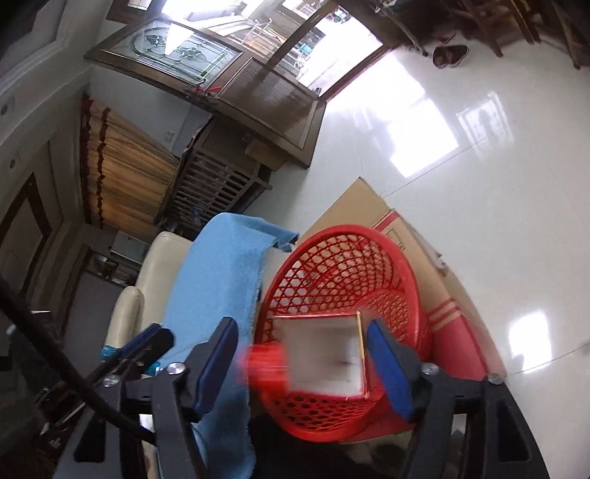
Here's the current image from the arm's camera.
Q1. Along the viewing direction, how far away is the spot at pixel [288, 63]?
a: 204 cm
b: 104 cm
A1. a: 204 cm

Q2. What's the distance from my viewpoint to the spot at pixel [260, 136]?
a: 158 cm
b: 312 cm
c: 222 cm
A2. a: 158 cm

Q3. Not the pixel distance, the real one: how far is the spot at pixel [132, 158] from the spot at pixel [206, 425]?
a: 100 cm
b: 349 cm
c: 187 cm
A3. b: 349 cm

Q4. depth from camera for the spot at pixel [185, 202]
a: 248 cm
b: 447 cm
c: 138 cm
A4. a: 248 cm

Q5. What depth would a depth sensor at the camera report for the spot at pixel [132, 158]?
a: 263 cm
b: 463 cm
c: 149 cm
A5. a: 263 cm

